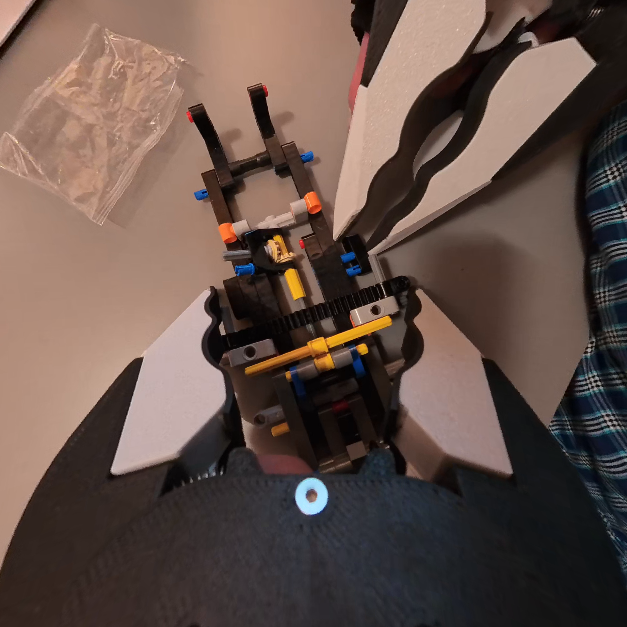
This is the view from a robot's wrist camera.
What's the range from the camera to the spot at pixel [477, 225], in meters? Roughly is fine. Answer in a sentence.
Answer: The spot at pixel [477, 225] lies at roughly 0.16 m from the camera.
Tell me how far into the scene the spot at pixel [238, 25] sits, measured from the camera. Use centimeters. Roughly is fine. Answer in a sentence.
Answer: Measured from the camera, the spot at pixel [238, 25] is 17 cm away.
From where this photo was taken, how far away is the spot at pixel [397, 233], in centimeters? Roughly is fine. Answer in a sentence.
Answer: The spot at pixel [397, 233] is at a depth of 13 cm.
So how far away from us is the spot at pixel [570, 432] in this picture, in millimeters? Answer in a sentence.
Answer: From where the picture was taken, the spot at pixel [570, 432] is about 168 mm away.
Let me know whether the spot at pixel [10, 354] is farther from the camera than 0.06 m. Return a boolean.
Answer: True
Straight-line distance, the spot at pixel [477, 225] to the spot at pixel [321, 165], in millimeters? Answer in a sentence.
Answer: As the crow flies, the spot at pixel [477, 225] to the spot at pixel [321, 165] is 100 mm.
